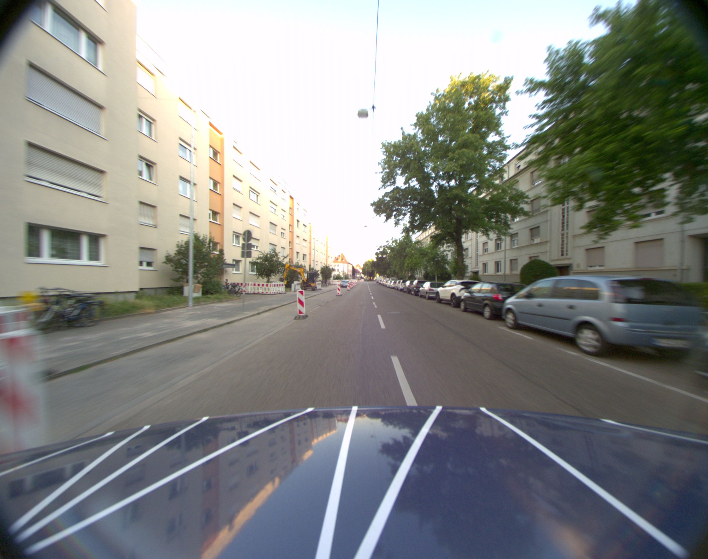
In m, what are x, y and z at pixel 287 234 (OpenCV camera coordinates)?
(-10.34, -7.30, 37.83)

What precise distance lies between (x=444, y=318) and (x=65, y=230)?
49.8 feet

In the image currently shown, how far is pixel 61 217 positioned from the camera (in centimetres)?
935

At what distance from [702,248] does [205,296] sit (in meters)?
29.2

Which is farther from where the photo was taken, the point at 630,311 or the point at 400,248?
the point at 400,248

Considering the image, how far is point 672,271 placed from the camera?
46.5ft

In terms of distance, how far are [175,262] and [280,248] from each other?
20206 mm

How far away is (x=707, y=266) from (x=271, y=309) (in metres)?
23.7

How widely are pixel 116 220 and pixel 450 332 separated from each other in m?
14.9

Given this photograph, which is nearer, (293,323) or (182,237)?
(293,323)

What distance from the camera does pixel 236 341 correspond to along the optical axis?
7041mm

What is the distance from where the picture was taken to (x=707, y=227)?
1276 cm

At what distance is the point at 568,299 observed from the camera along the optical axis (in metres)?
5.54

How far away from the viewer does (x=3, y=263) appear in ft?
26.0

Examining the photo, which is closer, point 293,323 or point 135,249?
point 293,323

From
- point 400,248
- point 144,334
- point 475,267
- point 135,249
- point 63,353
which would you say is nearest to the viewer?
point 63,353

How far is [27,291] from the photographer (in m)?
8.51

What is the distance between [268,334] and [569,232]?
86.9ft

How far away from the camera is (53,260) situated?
31.3ft

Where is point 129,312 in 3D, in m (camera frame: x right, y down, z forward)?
(-8.85, 1.18, 9.73)

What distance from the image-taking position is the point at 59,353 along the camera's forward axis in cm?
544

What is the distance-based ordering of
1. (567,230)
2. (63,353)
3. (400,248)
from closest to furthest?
(63,353)
(567,230)
(400,248)

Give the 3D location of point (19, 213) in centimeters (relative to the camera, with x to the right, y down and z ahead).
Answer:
(-1118, -229, 828)
